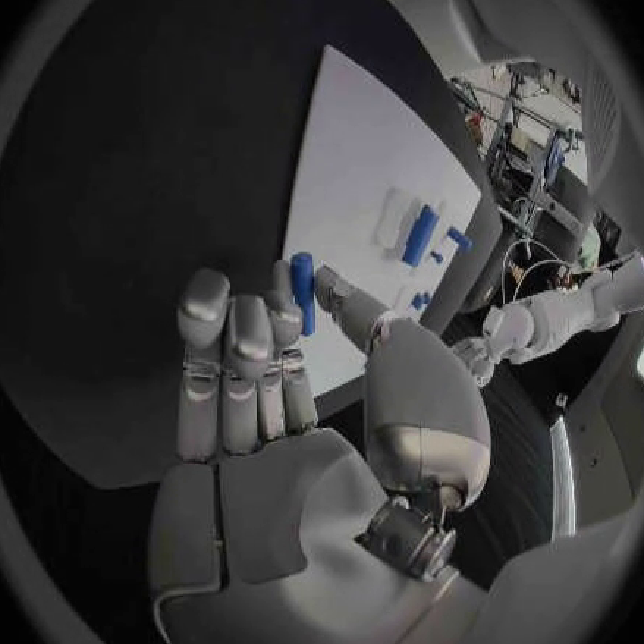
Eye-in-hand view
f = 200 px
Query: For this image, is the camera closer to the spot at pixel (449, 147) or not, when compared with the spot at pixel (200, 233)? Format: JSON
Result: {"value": false}
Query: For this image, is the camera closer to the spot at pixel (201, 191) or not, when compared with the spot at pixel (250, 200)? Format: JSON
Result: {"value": true}
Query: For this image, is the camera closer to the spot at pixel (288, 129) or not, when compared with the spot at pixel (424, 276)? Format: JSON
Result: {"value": true}
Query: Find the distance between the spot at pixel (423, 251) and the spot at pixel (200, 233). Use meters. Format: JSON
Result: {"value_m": 0.233}
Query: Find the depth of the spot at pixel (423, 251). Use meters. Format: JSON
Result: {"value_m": 0.216}
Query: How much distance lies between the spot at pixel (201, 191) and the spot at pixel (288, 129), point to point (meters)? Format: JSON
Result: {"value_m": 0.068}
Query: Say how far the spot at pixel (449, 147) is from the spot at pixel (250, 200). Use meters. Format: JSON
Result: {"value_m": 0.246}
